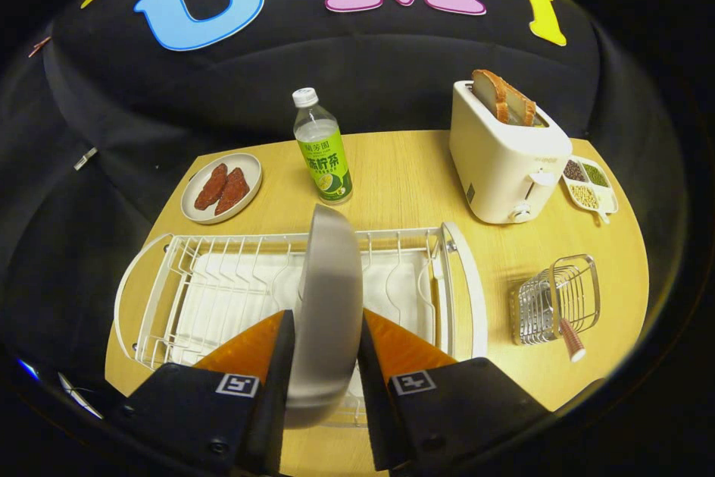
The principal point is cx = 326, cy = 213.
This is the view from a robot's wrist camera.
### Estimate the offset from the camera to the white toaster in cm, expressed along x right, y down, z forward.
(19.5, -7.0, 21.6)

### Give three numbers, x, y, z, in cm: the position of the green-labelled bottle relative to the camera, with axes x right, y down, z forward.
(-0.4, -9.2, 30.7)

